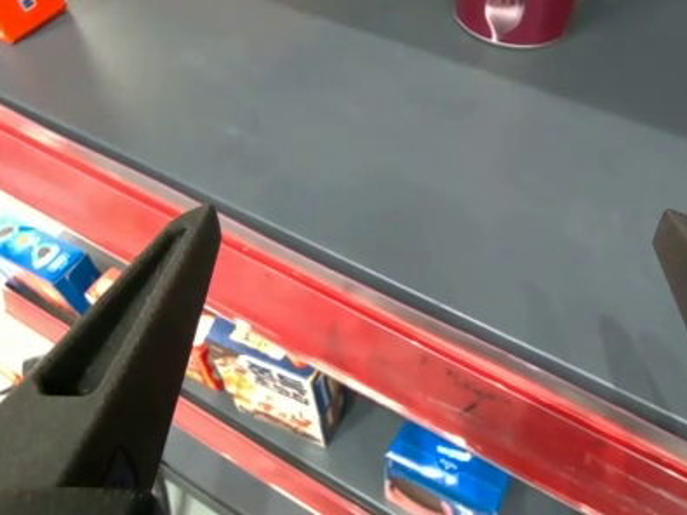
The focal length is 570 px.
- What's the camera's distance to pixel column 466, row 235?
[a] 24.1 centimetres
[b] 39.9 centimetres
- [a] 24.1 centimetres
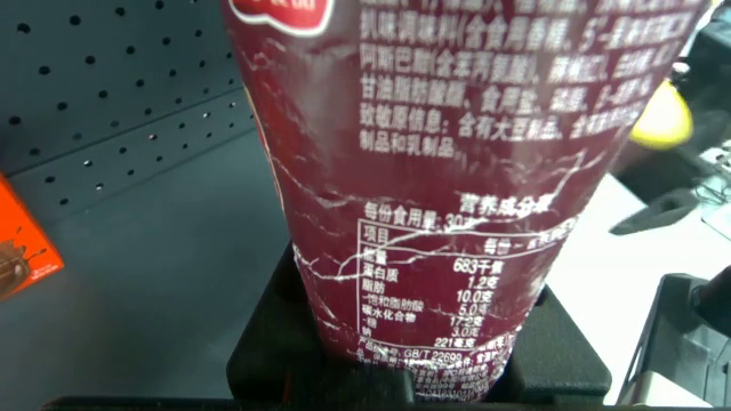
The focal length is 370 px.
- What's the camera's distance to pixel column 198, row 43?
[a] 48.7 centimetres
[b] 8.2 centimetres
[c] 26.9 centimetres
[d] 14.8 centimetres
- [c] 26.9 centimetres
